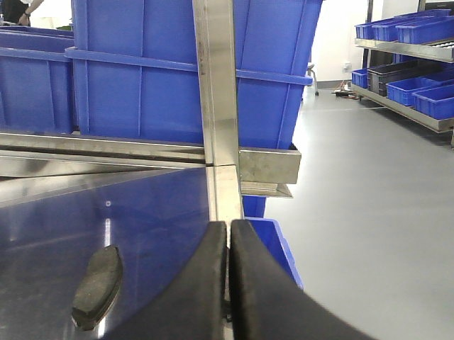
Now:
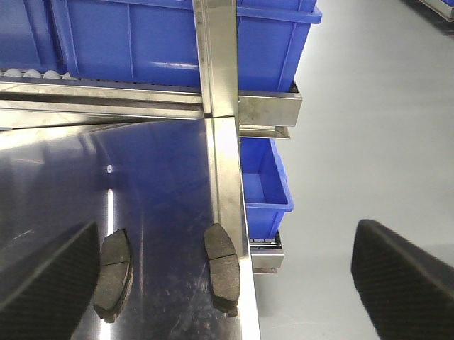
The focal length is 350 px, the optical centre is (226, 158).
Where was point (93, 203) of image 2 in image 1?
[87, 229]
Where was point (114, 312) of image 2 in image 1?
[95, 318]
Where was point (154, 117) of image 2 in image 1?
[157, 167]
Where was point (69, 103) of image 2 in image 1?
[76, 155]
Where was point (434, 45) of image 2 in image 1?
[428, 154]
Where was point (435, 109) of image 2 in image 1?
[441, 209]
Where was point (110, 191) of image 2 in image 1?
[107, 220]
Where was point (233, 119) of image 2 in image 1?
[233, 167]
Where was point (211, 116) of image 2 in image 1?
[213, 165]
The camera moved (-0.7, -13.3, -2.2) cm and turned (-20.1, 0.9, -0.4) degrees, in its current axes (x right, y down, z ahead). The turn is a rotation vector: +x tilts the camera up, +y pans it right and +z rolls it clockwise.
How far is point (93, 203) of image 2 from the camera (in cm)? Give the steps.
Same point in image 1: (87, 229)
Lens distortion: small
With the camera's turn undone = (87, 229) rotated by (20.1, -0.9, 0.4) degrees = (82, 104)
Parallax in y = 104 - 203 = -99 px
Pixels from centre = 104 - 158 = -54 px
Depth = (focal length * move down - pixels from centre * move ahead) / parallax = (350 * (-13.3) - (-54) * (-2.2)) / (-99) = (-4655 - 118.8) / (-99) = -4773.8 / (-99) = 48.2 cm
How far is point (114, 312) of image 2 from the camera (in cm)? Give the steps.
Same point in image 1: (95, 318)
Lens distortion: small
With the camera's turn undone = (95, 318) rotated by (20.1, -0.9, 0.4) degrees = (100, 185)
Parallax in y = 185 - 312 = -127 px
Pixels from centre = 185 - 158 = 27 px
Depth = (focal length * move down - pixels from centre * move ahead) / parallax = (350 * (-13.3) - 27 * (-2.2)) / (-127) = (-4655 - (-59.4)) / (-127) = -4595.6 / (-127) = 36.2 cm
